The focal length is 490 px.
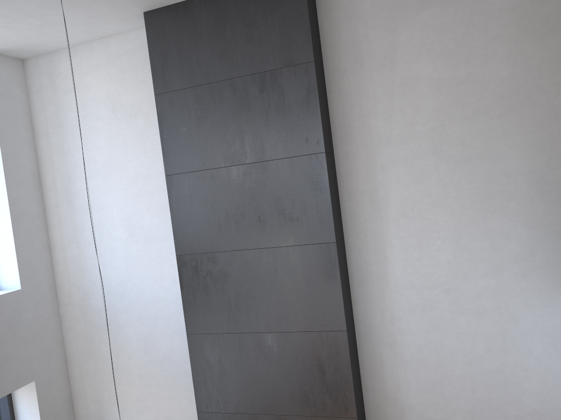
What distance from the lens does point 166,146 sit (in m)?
4.38

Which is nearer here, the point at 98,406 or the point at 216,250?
the point at 216,250

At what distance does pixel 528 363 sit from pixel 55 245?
15.5 ft

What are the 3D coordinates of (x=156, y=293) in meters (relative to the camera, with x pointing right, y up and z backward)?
(-1.25, -0.84, -4.91)

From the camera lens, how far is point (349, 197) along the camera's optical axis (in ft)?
13.8

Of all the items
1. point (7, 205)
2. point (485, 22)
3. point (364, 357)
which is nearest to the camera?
point (485, 22)

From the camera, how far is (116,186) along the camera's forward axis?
4.97 metres

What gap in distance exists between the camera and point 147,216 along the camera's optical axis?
4.88m

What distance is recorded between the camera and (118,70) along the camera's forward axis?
4.85 m

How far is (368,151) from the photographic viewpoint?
13.5 feet

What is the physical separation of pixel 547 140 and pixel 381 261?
1.58 m

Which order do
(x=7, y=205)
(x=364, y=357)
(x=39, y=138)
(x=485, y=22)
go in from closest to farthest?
1. (x=485, y=22)
2. (x=364, y=357)
3. (x=7, y=205)
4. (x=39, y=138)

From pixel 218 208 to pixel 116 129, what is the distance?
152 centimetres

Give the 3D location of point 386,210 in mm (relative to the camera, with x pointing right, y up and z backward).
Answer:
(896, -2, -4106)

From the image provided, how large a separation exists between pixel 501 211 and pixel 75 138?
416 centimetres

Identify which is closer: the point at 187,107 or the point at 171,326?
the point at 187,107

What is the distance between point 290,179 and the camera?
13.2 feet

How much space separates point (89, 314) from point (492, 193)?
13.7 feet

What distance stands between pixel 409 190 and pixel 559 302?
1418 millimetres

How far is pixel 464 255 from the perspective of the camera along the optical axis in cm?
393

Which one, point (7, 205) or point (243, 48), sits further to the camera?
point (7, 205)

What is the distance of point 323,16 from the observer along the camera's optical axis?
4150 millimetres

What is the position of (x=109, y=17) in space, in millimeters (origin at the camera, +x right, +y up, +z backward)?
(-1533, 1735, -4365)
